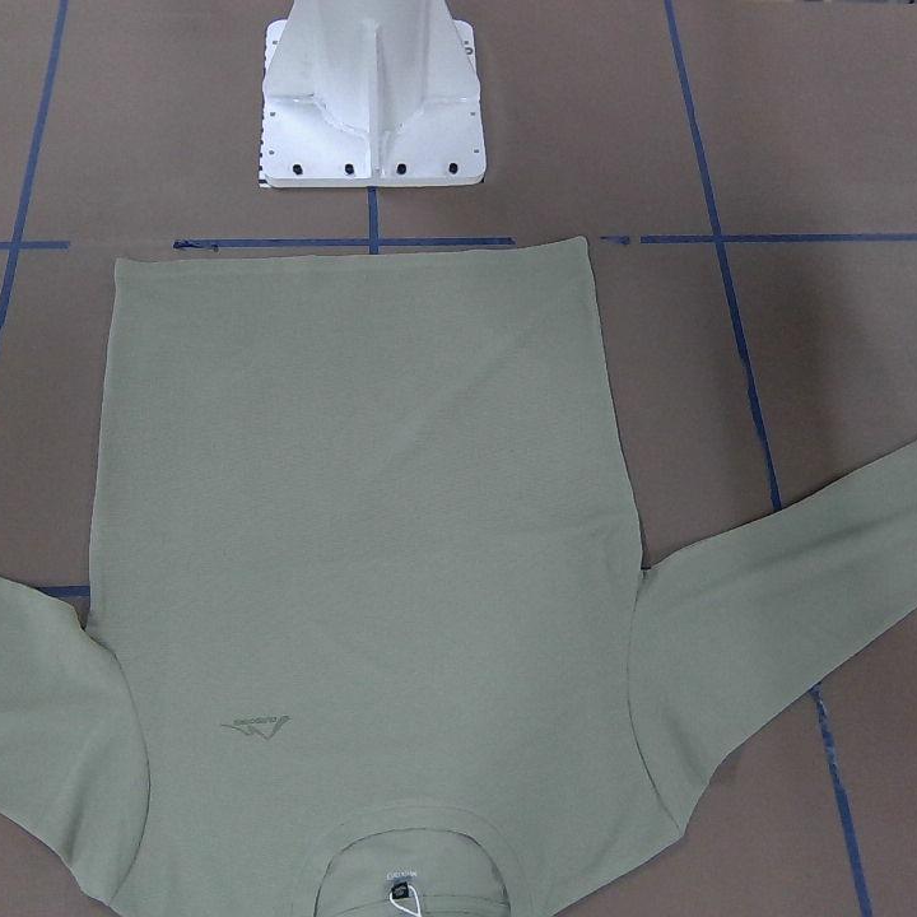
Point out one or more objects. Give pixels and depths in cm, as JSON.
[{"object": "olive green long-sleeve shirt", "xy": [361, 622], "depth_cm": 81.0}, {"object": "white paper clothing tag", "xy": [404, 897], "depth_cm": 71.7}]
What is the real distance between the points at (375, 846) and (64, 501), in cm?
43.5
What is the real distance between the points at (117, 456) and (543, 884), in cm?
55.7
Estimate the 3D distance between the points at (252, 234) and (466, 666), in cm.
54.5
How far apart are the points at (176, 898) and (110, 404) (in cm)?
46.6
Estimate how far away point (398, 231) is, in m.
1.012
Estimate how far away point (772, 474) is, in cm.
89.9
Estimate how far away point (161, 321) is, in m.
0.941
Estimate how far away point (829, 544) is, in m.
0.859
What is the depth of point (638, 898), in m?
0.730
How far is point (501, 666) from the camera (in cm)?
79.0
